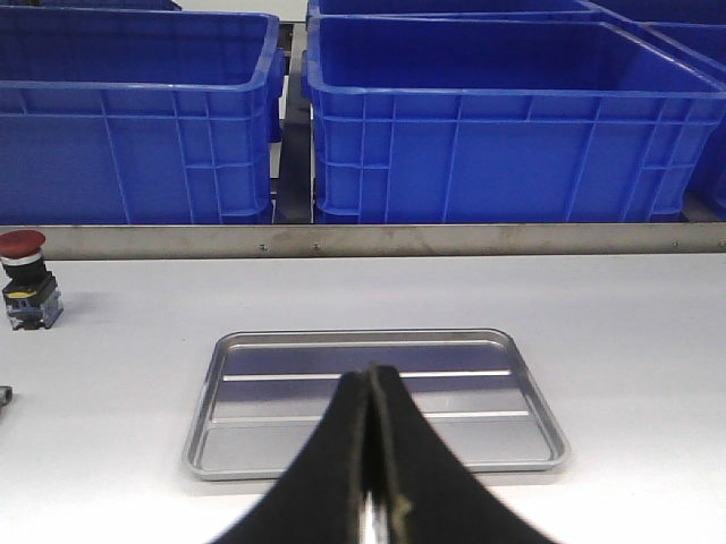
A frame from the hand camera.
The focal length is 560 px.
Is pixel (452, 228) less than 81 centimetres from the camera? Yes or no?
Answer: yes
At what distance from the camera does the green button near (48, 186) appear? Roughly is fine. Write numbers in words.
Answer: green button not found
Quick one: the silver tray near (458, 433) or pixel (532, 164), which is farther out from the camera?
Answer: pixel (532, 164)
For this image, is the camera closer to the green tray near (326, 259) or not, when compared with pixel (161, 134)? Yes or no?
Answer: not found
